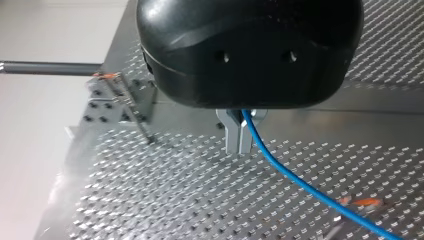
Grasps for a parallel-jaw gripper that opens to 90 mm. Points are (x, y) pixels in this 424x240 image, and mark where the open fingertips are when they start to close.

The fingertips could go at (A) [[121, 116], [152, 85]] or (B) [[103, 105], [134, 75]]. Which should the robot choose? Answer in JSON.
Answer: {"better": "B", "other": "misses"}

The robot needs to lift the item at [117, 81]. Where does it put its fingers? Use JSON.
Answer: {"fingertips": [[96, 97], [136, 81]]}

